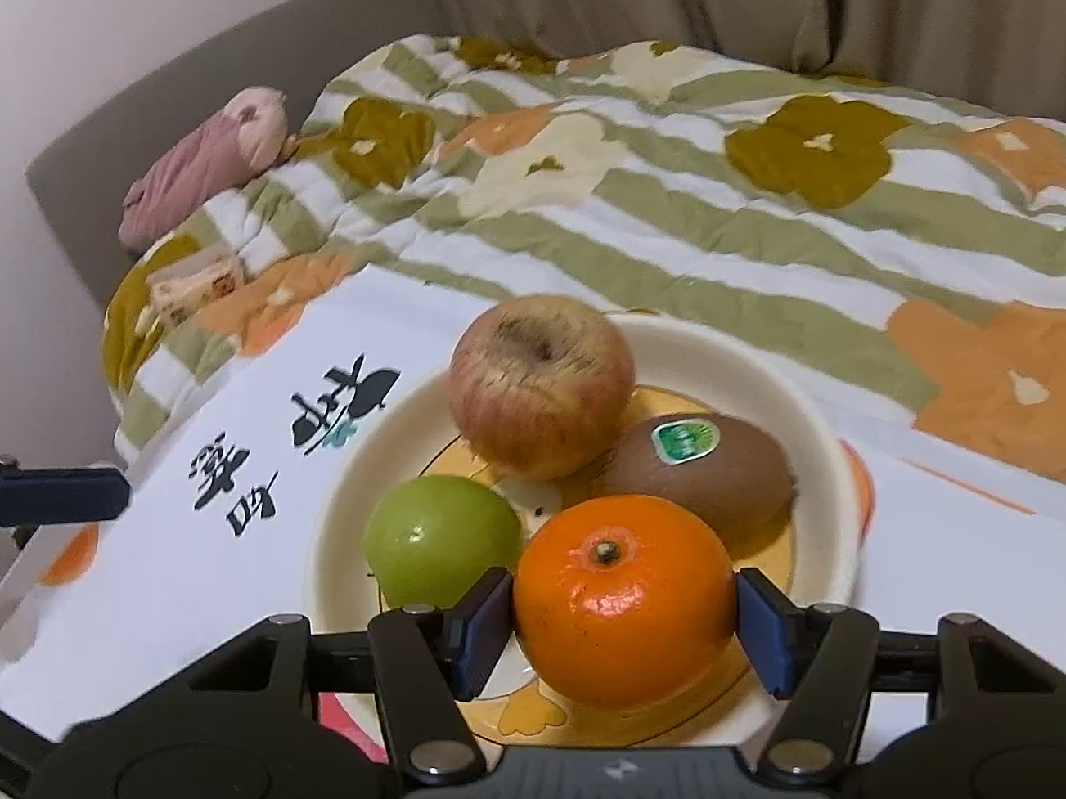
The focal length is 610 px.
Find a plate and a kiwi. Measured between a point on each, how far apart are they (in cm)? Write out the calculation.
Plate: at (821, 456), depth ≈ 20.2 cm
Kiwi: at (703, 473), depth ≈ 19.6 cm
Gap in the image plane ≈ 4.3 cm
Depth gap = 20.2 - 19.6 = 0.6 cm
Distance = √(gap in the image plane² + depth gap²) = √(4.3² + 0.6²) = 4.3 cm
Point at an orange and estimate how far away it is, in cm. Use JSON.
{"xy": [623, 603], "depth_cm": 12.0}
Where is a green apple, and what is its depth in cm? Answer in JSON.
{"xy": [441, 538], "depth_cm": 18.2}
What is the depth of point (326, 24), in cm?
105.6
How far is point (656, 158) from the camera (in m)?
0.794
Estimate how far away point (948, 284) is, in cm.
54.7
